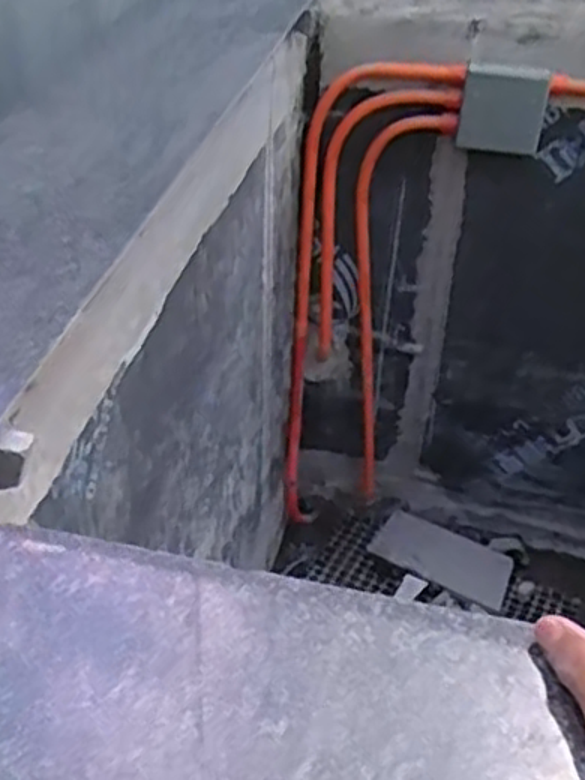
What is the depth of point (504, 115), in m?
1.404
